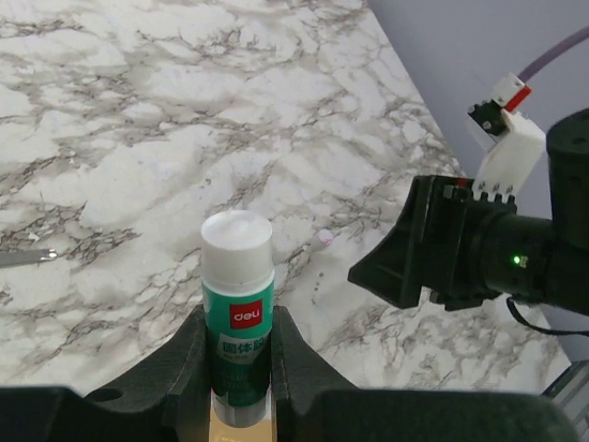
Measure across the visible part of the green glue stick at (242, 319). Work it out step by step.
Physical span ~ 1.8 cm
Edges: (206, 319), (271, 319)
Span in pixels = 271 - 206 = 65 px
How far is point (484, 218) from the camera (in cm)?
30.1
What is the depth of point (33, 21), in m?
0.439
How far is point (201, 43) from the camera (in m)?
0.535
